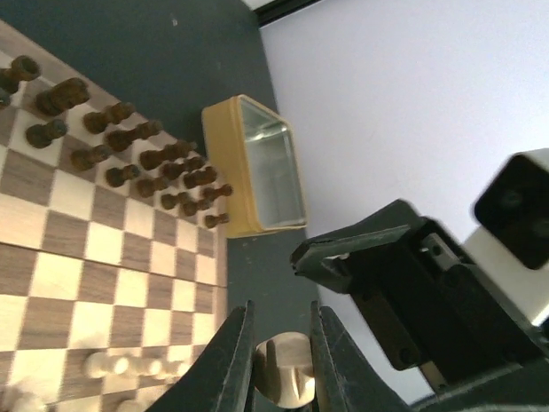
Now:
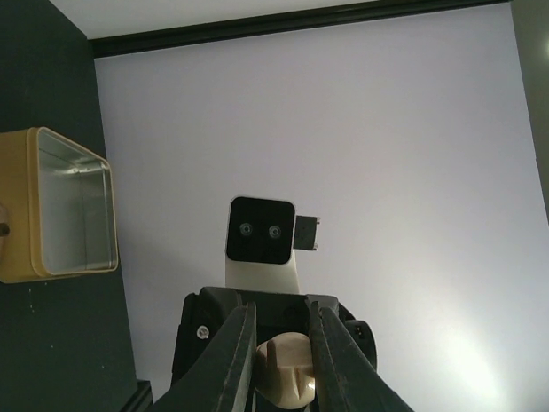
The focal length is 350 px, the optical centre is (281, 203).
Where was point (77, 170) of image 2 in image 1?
[263, 135]
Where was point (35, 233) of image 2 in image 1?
[249, 193]
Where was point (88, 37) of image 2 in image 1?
[252, 8]
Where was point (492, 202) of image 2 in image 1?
out of view
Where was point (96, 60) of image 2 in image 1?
[260, 29]
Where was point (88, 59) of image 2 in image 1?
[255, 29]
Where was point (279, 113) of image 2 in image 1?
[460, 40]
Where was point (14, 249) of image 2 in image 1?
[234, 209]
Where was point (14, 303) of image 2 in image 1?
[237, 255]
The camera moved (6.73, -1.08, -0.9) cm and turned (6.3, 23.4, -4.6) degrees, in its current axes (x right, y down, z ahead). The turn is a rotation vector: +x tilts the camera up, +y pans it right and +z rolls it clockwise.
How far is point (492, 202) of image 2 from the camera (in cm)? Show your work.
Same point in image 1: out of view, so can't triangulate
Depth by eye ≈ 75.8 cm
